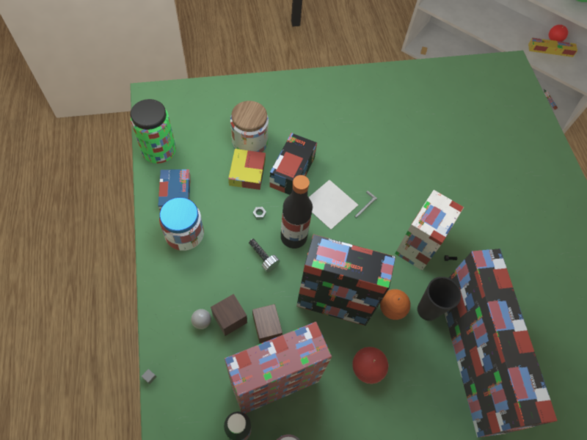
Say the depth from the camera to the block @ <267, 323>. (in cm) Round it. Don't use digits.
one hundred four centimetres
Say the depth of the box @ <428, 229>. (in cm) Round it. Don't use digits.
one hundred three centimetres
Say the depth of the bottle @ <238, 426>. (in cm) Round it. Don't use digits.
eighty-eight centimetres
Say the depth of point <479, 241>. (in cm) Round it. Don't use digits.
one hundred nineteen centimetres
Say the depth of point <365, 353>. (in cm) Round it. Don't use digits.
one hundred centimetres
